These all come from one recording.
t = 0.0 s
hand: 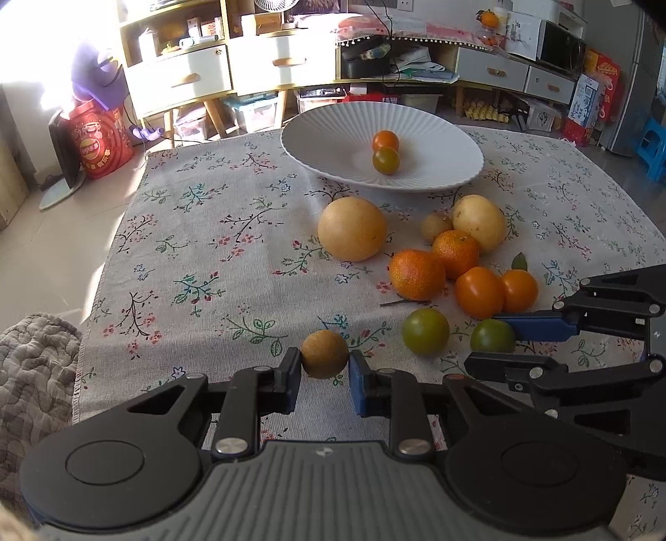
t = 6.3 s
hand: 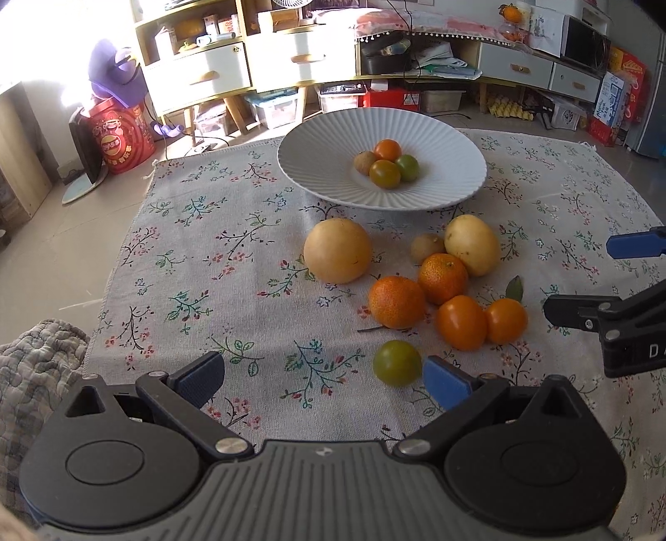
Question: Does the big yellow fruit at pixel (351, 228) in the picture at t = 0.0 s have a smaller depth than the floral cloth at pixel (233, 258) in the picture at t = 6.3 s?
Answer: yes

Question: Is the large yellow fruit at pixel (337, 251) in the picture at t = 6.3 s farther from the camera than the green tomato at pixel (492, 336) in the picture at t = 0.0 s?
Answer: yes

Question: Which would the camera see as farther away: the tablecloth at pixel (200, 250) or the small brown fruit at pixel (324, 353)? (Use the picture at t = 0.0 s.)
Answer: tablecloth

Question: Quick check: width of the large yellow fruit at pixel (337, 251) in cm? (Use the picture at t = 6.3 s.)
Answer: 4.9

